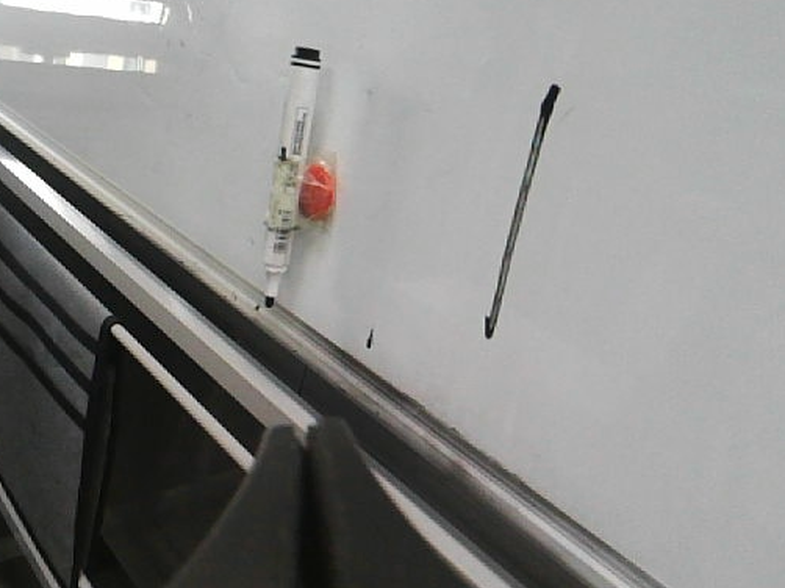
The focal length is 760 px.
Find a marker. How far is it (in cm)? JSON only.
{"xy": [305, 63], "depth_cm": 36.9}
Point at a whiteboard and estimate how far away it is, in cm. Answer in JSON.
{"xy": [635, 383], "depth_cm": 27.6}
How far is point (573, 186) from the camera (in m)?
0.289
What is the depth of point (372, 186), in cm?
37.0
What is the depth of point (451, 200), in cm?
33.4
